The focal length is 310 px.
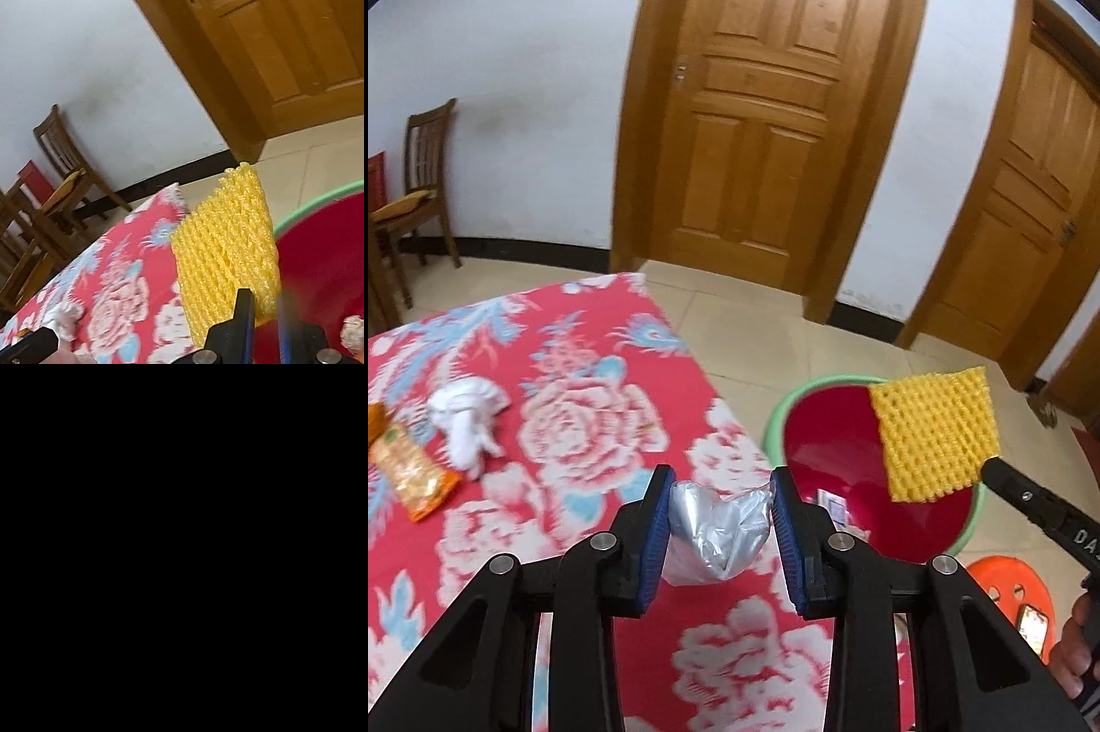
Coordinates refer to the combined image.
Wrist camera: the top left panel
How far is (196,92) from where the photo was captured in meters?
1.47

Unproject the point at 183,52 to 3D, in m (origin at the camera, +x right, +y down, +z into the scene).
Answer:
(-0.021, -0.612, 1.361)

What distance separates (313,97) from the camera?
4.658ft

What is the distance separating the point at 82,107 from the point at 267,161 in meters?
1.22

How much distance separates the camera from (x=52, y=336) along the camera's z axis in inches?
7.00

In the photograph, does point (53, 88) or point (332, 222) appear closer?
point (332, 222)

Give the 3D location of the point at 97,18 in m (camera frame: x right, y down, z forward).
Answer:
(-0.501, -0.867, 1.432)

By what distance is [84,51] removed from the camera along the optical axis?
63.03 inches

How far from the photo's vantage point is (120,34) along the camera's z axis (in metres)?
1.45

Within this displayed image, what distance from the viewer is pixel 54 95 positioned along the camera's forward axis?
191.2 cm

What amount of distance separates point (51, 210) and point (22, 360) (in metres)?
1.89

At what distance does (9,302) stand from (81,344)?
42.91 inches

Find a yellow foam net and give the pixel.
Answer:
[225, 249]

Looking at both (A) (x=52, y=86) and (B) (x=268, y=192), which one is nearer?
(B) (x=268, y=192)

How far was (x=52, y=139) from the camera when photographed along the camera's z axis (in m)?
2.06

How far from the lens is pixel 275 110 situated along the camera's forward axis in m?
1.57

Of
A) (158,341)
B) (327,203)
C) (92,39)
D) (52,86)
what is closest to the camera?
(158,341)

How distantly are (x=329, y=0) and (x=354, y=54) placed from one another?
0.956ft
